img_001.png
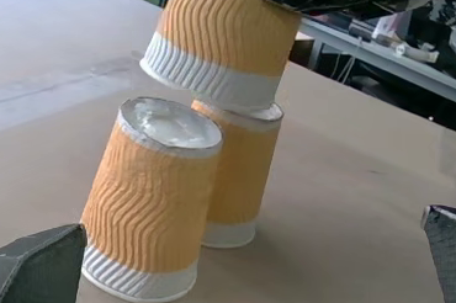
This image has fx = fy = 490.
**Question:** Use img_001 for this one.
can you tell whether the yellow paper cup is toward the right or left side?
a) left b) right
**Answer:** a

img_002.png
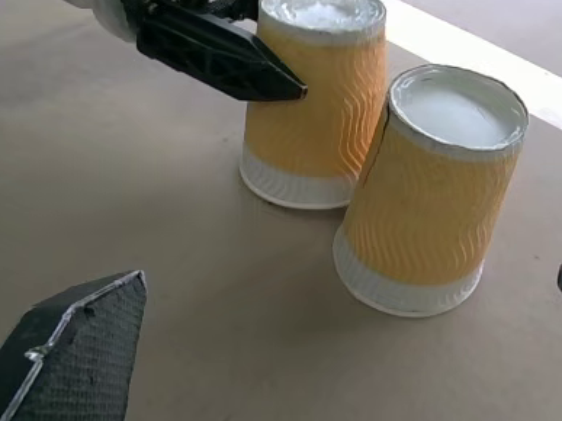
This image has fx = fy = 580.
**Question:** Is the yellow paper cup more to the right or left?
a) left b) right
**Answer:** b

